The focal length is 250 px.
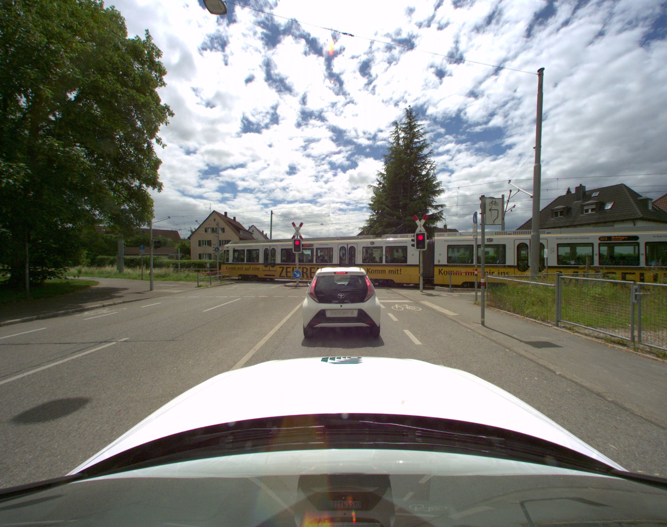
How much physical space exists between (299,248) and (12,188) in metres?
12.1

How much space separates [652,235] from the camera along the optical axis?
1221 centimetres

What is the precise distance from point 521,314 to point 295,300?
7728mm

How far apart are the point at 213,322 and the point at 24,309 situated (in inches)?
302

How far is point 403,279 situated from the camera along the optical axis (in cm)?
1696

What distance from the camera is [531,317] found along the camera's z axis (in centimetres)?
638

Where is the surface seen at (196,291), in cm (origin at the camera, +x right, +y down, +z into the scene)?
(-848, 172, 1490)

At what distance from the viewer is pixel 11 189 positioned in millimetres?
7518

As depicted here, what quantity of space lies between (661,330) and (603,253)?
13.3m

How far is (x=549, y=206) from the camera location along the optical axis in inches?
1405

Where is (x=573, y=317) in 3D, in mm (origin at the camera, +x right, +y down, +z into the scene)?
(5543, 1298, 5882)

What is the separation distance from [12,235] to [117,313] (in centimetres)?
837

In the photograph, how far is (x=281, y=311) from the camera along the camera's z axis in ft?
26.5

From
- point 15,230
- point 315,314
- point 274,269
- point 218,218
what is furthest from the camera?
point 218,218

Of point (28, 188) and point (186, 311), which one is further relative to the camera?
point (28, 188)

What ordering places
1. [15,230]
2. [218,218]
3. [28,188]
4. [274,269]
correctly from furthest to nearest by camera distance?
1. [218,218]
2. [274,269]
3. [15,230]
4. [28,188]

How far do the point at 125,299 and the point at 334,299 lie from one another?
10962 millimetres

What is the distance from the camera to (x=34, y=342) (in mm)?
5173

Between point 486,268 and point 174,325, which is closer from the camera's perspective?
point 174,325

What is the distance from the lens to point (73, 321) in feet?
23.3

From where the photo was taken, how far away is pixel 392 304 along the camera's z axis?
925cm

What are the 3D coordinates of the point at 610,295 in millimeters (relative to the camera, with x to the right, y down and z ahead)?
(7967, 972, 7291)

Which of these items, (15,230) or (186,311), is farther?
(15,230)
